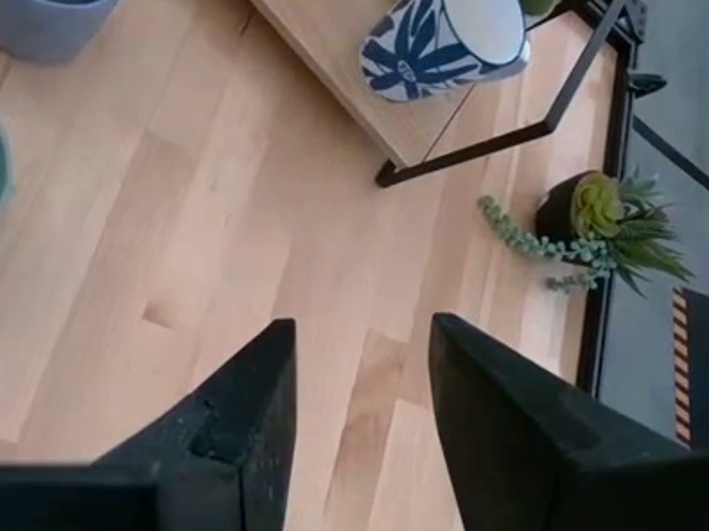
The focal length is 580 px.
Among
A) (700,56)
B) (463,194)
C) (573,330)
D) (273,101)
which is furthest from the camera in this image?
(700,56)

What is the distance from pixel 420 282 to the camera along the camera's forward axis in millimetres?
544

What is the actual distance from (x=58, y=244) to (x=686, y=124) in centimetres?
317.2

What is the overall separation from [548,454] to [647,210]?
0.60m

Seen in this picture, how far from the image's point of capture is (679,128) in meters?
2.85

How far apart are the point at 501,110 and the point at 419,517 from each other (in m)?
0.42

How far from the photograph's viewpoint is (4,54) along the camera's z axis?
36.1cm

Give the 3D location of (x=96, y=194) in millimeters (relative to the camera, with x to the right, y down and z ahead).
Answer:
(-178, -49, 385)

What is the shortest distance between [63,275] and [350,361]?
0.24 meters

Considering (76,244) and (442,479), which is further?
(442,479)

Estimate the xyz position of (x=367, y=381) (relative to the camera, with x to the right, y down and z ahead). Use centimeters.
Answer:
(1.0, 9.7, 49.6)

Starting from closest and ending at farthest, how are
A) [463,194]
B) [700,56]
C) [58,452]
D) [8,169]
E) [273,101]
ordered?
[8,169] < [58,452] < [273,101] < [463,194] < [700,56]

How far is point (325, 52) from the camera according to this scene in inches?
18.13

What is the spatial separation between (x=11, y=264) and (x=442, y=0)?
331mm

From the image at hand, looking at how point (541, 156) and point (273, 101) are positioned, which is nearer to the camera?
point (273, 101)

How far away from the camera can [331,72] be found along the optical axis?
1.514 ft

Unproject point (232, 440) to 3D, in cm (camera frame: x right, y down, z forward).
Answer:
(-1.3, 1.9, 6.2)

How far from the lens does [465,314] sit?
22.49 inches

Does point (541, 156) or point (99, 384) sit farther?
point (541, 156)

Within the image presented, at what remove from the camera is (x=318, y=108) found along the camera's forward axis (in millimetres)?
501

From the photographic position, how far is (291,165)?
0.48m

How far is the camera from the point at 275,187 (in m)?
0.47

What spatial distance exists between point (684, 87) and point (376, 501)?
10.225 ft
